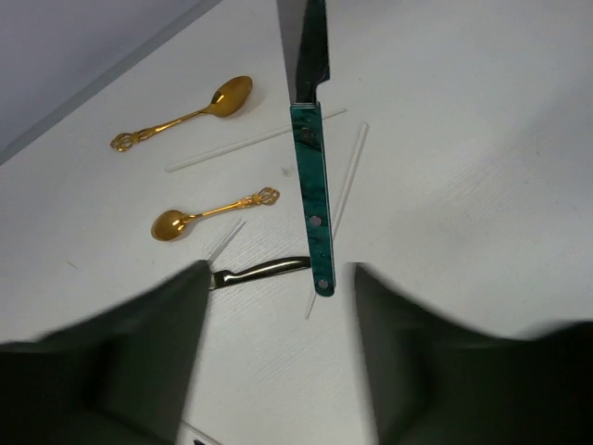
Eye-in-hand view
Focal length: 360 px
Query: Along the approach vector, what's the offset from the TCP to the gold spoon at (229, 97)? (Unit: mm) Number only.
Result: 315
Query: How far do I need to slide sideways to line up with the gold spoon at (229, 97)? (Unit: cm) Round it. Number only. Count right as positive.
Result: -7
